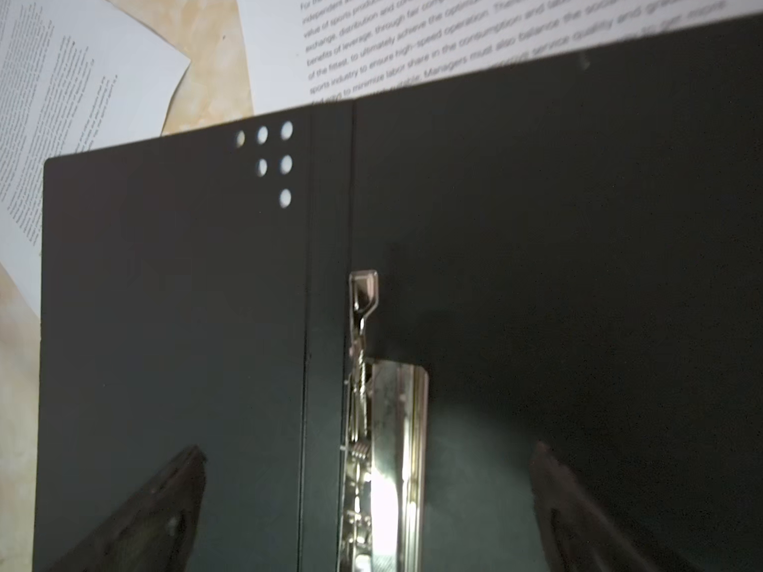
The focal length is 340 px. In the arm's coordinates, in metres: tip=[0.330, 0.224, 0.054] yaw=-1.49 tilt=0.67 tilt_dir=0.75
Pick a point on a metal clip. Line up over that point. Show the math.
Metal clip: at (386, 426)
Where the gripper would land: (407, 415)
Error right in the image: about -0.010 m
Error up in the image: about -0.006 m
Image right, in the arm's axes = (cos(yaw), sin(yaw)) = (cos(-1.49), sin(-1.49)) = (0.081, -0.997)
Image up, in the arm's axes = (-sin(yaw), cos(yaw)) = (0.997, 0.081)
Move = error right * image right + error up * image up = -0.010 * (0.081, -0.997) + (-0.006) * (0.997, 0.081) = (-0.007, 0.009) m
Target = tip + move = (0.330, 0.224) + (-0.007, 0.009) = (0.323, 0.233) m
Distance to move = sqrt((-0.007)^2 + 0.009^2) = 0.011 m
Already lined up (within 0.02 m)? 0.011 < 0.02, so yes
